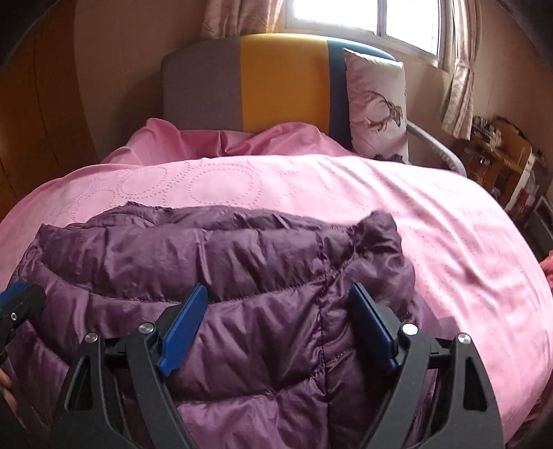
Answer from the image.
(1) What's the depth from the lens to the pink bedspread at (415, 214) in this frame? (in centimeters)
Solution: 27 centimeters.
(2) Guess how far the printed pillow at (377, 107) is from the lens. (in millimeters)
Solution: 684 millimeters.
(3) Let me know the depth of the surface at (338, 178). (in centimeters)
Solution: 32 centimeters.
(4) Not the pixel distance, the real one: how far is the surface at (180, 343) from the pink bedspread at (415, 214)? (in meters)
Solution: 0.32 meters.
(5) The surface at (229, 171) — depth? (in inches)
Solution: 13 inches.
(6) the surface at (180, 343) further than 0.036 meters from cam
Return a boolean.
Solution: True
